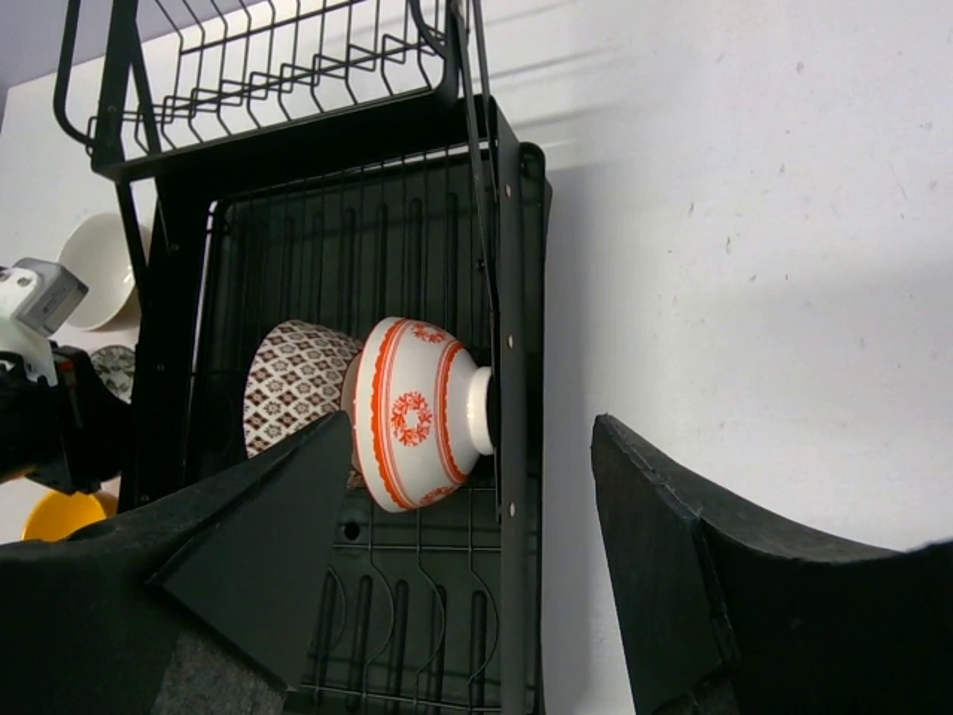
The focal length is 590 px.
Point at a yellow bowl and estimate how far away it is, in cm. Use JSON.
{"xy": [61, 514], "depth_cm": 51.0}
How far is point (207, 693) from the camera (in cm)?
7.9
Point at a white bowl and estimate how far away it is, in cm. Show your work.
Position in the image: (94, 252)
Opposite edges: (89, 219), (104, 325)
Span in pixels = sqrt((104 - 89)^2 + (325 - 219)^2) = 107 px
Actual span ≈ 10.1 cm
Depth = focal length * actual span / span in pixels = 590 * 10.1 / 107 = 55.7 cm
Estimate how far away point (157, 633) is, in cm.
6.5
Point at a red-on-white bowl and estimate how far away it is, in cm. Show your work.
Position in the image: (419, 408)
Opposite edges: (419, 321), (422, 505)
Span in pixels = sqrt((422 - 419)^2 + (505 - 321)^2) = 184 px
Actual span ≈ 10.0 cm
Depth = focal length * actual span / span in pixels = 590 * 10.0 / 184 = 32.1 cm
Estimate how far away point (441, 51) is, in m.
0.31
